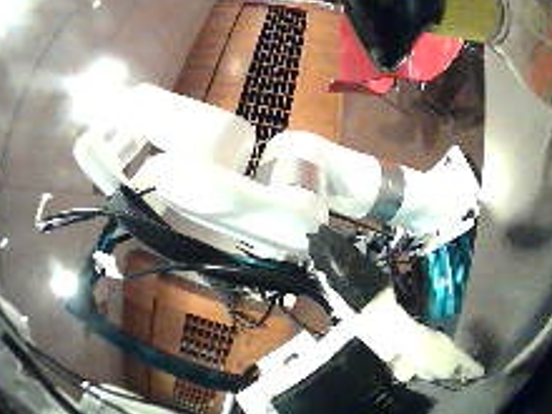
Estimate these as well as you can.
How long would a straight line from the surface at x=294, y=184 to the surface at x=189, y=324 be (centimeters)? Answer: about 344.9 centimeters
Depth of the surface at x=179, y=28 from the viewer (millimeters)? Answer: about 1935 millimeters
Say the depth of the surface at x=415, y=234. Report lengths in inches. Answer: about 11.3 inches
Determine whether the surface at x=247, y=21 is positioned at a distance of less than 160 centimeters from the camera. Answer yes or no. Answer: no
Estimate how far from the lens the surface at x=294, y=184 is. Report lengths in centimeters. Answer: about 19.6 centimeters
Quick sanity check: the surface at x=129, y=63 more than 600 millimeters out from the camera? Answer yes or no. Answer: yes
